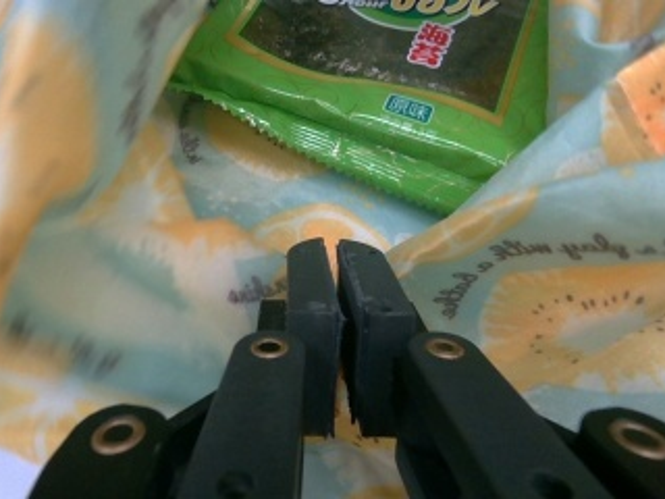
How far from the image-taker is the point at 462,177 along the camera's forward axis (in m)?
0.123

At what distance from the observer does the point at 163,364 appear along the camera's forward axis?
0.089m

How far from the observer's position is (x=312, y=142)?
127 mm

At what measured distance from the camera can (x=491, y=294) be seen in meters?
0.093

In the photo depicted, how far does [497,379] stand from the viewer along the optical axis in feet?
0.212

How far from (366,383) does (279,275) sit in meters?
0.031

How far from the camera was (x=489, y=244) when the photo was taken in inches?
3.49

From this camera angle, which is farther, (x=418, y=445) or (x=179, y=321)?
(x=179, y=321)

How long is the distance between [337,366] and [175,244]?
0.048 m

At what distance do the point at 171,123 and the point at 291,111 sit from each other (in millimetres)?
41

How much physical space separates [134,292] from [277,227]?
3.6 centimetres

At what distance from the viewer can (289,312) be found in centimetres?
7.4

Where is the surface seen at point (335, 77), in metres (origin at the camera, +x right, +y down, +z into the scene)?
(0.001, -0.050, 0.132)

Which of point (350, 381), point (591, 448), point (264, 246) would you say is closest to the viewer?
point (591, 448)

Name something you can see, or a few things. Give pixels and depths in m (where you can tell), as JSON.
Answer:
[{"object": "packet", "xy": [393, 71], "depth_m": 0.134}, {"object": "cloth", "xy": [580, 302]}]

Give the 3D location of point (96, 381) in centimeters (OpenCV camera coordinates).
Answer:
(-4.7, 2.6, 8.6)

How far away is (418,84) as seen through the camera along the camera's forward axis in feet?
0.433

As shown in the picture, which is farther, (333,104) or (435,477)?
(333,104)
